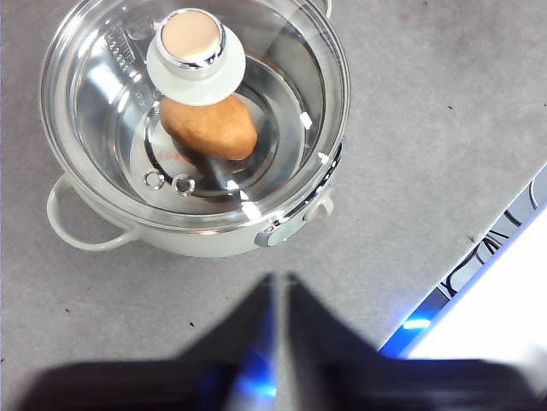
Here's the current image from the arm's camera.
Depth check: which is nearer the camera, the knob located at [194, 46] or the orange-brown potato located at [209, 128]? The knob, I think.
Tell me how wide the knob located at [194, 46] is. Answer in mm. Maybe 64mm.
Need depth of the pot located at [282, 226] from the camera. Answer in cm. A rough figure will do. The depth is 32cm.
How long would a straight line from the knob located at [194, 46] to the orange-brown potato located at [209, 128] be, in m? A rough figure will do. It comes to 0.10m.
